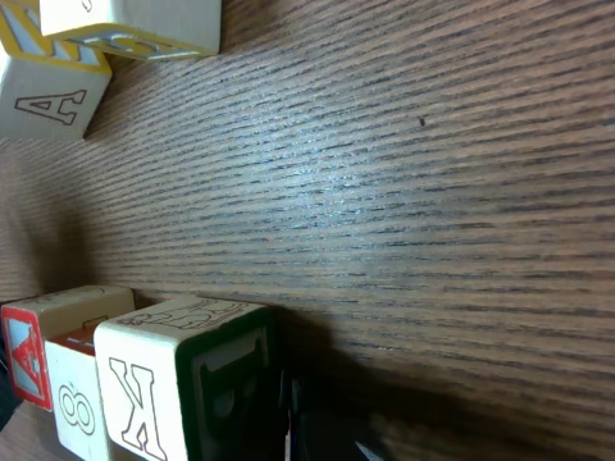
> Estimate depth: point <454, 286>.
The depth is 2.9 inches.
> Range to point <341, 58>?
3.2 inches.
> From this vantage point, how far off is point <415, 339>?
Its depth is about 3.1 inches.
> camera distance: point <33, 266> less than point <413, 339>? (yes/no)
no
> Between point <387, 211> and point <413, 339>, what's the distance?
~1.0 inches
